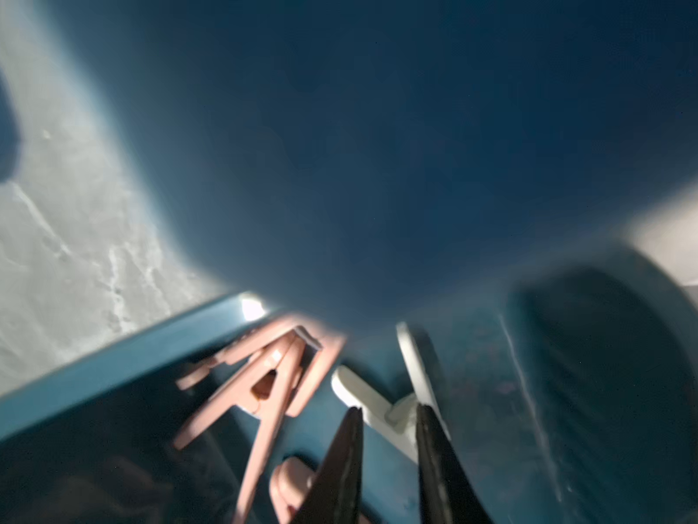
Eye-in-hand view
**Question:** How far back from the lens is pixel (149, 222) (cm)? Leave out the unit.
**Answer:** 11.4

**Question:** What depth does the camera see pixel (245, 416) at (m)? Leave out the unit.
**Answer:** 0.124

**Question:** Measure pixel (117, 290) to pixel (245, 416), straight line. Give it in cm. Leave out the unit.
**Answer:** 6.5

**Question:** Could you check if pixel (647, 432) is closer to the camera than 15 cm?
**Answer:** yes

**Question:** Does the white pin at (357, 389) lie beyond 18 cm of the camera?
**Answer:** no

